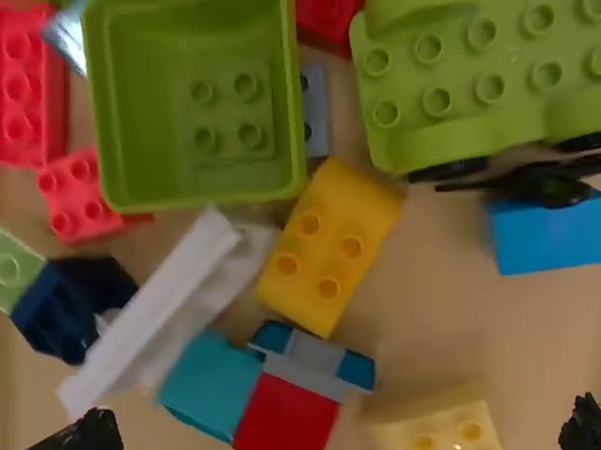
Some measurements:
1. After turning the image a quarter turn clockwise, would the glossy blue block located at (534, 238) sit above or below the deeper yellow studded block located at (345, 213)?
below
2. Is it wrong to say that the glossy blue block located at (534, 238) sits right of the deeper yellow studded block located at (345, 213) from the camera's point of view?
no
